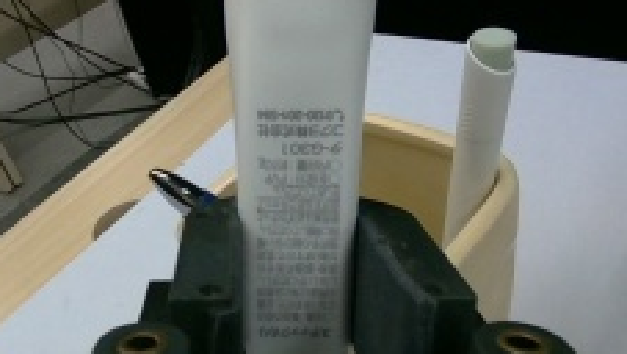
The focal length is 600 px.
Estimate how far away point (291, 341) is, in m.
0.102
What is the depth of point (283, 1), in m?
0.083
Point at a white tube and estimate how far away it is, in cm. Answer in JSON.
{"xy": [487, 76], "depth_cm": 14.8}
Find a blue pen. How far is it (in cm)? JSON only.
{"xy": [183, 192], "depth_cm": 17.6}
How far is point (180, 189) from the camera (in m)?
0.176
